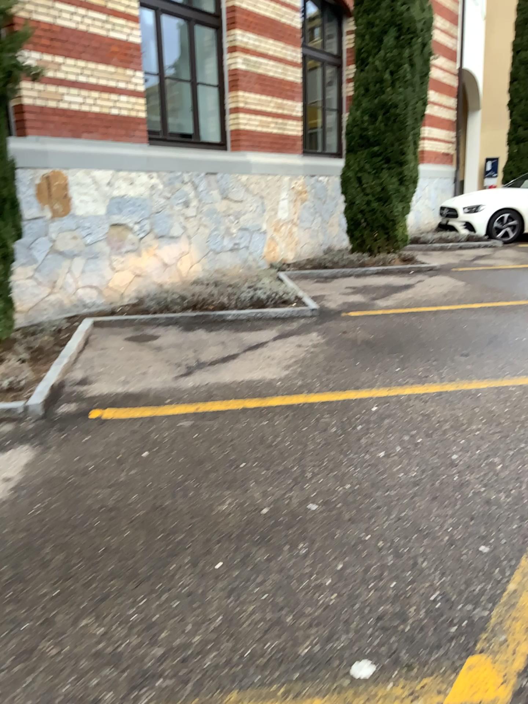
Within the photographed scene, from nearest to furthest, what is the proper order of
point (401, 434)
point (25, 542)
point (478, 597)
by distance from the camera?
point (478, 597) < point (25, 542) < point (401, 434)

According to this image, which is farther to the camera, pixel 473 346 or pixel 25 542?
pixel 473 346

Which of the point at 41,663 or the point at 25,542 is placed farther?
the point at 25,542

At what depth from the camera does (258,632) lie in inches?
73.4

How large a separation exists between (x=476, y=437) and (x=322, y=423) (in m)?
0.86

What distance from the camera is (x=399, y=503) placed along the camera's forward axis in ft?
8.46

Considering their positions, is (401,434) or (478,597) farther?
(401,434)

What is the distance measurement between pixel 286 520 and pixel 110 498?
2.72 feet

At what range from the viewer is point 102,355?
471 cm

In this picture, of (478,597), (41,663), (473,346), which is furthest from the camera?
(473,346)

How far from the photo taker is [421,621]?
6.21 ft

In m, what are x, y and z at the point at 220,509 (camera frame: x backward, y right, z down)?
(-2.58, -0.19, 0.72)

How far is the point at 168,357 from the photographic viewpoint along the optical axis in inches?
185

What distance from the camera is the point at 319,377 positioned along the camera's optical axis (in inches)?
166

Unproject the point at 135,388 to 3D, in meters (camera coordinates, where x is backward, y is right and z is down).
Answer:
(-4.09, -0.90, 0.30)

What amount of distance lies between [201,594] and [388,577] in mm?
669

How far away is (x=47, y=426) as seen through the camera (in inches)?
138

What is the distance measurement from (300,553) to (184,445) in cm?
116

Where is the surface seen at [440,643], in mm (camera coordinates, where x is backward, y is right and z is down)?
(-1796, 544, 918)

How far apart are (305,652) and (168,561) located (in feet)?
2.21

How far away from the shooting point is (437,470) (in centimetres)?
284

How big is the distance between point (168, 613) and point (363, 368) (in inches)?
107

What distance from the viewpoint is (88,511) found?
8.46 feet
